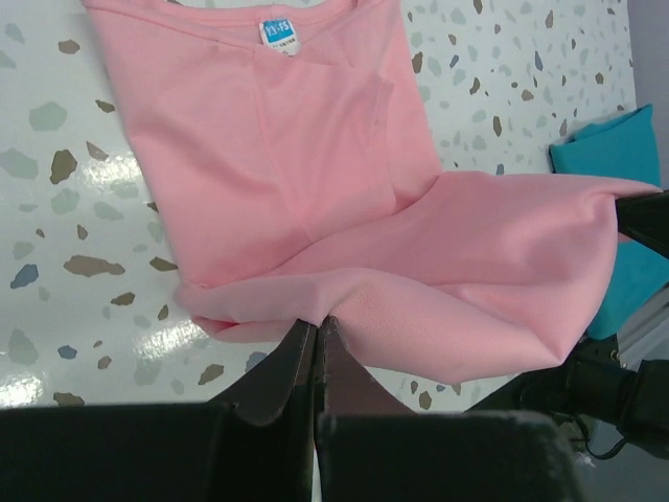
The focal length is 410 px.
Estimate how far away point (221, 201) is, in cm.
27.3
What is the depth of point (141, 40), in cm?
24.2
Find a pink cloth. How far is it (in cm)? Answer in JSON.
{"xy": [289, 166], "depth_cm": 29.6}
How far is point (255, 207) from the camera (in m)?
0.284
